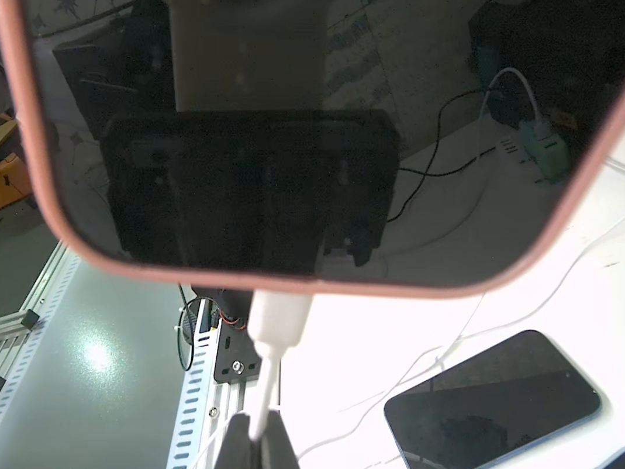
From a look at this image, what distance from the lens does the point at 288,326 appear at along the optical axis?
0.070 m

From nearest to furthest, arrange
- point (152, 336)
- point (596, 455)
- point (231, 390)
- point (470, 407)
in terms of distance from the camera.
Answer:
point (596, 455) → point (470, 407) → point (231, 390) → point (152, 336)

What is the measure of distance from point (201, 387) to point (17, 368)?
401mm

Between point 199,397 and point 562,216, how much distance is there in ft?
1.531

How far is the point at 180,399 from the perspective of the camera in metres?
0.462

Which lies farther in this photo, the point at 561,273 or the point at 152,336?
the point at 152,336

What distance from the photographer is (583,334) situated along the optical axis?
36.7 centimetres

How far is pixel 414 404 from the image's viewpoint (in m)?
0.371

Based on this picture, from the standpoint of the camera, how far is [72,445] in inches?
18.71

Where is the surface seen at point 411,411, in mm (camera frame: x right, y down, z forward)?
(82, 142, 368)

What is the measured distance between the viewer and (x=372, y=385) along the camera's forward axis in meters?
0.399

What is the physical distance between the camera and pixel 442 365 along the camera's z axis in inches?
15.30

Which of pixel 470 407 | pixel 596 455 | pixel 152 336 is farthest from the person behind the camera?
pixel 152 336

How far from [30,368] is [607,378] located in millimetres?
750

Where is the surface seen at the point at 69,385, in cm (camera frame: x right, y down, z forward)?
(-36.1, 20.9, 54.6)

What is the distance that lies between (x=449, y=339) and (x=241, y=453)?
35.5 centimetres

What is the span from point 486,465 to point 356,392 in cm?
11.5

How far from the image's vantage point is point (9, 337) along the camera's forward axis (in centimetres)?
67.1

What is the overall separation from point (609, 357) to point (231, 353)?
0.349 m

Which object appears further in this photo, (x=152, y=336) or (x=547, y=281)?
(x=152, y=336)

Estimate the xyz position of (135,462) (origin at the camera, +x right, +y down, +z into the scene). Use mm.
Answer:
(-201, 240, 431)

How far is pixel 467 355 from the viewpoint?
386 millimetres

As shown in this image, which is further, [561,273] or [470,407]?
[561,273]
